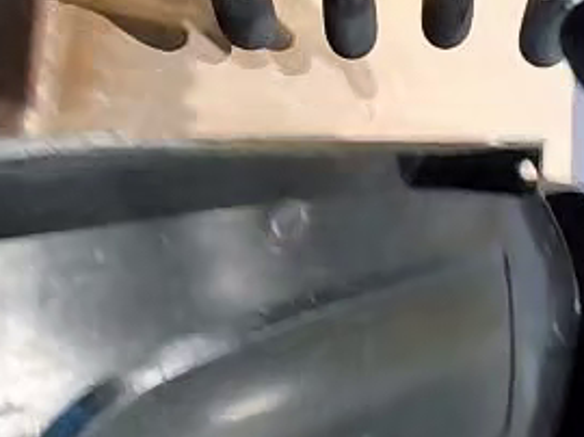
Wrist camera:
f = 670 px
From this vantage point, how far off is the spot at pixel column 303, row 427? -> 16.5 centimeters
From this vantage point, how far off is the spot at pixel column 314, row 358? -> 16.8 centimeters
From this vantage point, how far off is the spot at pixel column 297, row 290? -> 16.5 centimeters
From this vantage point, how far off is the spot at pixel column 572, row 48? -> 6.8 centimeters
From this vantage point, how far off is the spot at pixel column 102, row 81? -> 17.9 centimeters
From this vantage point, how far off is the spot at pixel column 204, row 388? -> 15.0 centimeters
